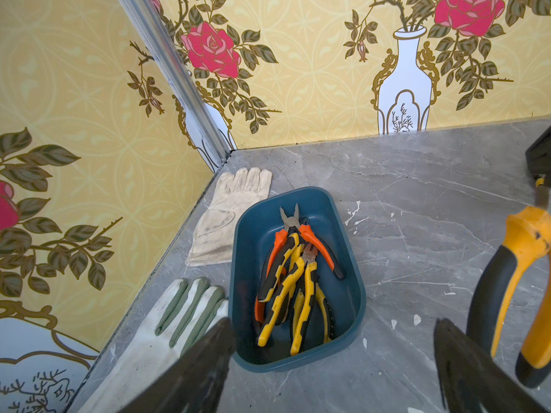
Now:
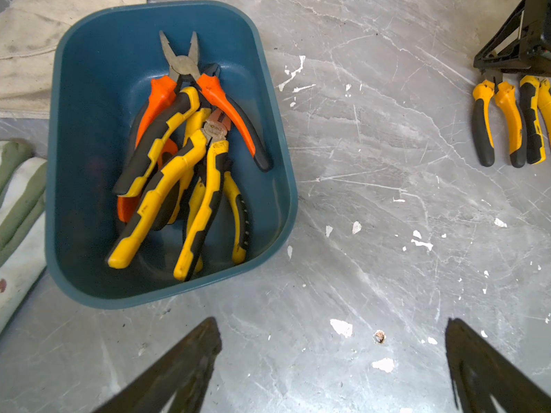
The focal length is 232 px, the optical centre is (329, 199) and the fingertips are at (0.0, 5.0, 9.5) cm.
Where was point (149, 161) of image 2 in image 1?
[276, 278]
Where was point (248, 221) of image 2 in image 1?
[332, 318]
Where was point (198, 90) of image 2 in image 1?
[299, 234]
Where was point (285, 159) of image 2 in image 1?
[355, 269]
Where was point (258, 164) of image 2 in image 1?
[336, 275]
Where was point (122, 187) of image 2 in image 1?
[262, 295]
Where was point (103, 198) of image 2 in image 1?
[247, 306]
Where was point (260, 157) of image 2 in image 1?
[338, 270]
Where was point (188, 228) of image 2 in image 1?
[296, 322]
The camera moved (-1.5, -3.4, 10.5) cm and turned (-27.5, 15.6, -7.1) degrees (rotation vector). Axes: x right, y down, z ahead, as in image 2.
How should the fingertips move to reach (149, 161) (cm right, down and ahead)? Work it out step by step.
Match in image 1: (276, 278)
Lens distortion: small
With the camera's turn undone = (276, 278) rotated by (27.5, -15.6, 7.1) degrees = (203, 153)
Parallax in x = 203 − 149 = 54 px
Pixels from centre = 203 − 329 = -126 px
Depth = (focal length × move right − pixels from centre × move ahead) ÷ parallax = (232 × (-1.5) − (-126) × 10.5) ÷ 54 = (-348 − (-1323)) ÷ 54 = 975 ÷ 54 = 18.1 cm
Right of the camera ≈ -14.1 cm
Down from the camera ≈ -2.8 cm
Offset = (right, down, depth) − fingertips = (-14.1, -2.8, 18.1) − (0.0, 5.0, 9.5) = (-14.1, -7.8, 8.6) cm
Between the fingers? no
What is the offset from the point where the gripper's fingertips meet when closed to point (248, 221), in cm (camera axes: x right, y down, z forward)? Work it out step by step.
Match in image 1: (332, 318)
Lens distortion: small, but non-square pixels can throw off triangulation
Estimated depth ≈ 22.2 cm
Right of the camera = (x − centre x) × depth ÷ focal length = (248 − 329) × 22.2 ÷ 232 = -7.8 cm
Down from the camera = (y − centre y) × depth ÷ focal length = (221 − 199) × 22.2 ÷ 232 = 2.1 cm
Offset = (right, down, depth) − fingertips = (-7.8, 2.1, 22.2) − (0.0, 5.0, 9.5) = (-7.8, -2.9, 12.7) cm
Between the fingers? no
